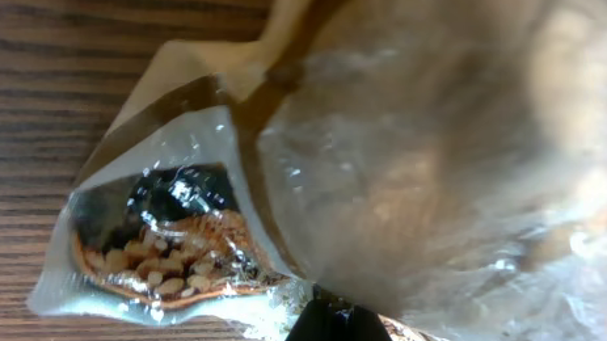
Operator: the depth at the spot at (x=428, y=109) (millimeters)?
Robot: 79
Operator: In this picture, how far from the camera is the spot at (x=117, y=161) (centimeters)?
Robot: 8.1
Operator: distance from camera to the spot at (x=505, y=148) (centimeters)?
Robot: 8.2
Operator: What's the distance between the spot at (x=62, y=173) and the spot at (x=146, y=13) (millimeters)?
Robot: 35
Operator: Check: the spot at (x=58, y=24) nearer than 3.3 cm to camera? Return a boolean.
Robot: False
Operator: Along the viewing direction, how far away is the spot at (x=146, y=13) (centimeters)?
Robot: 6.8
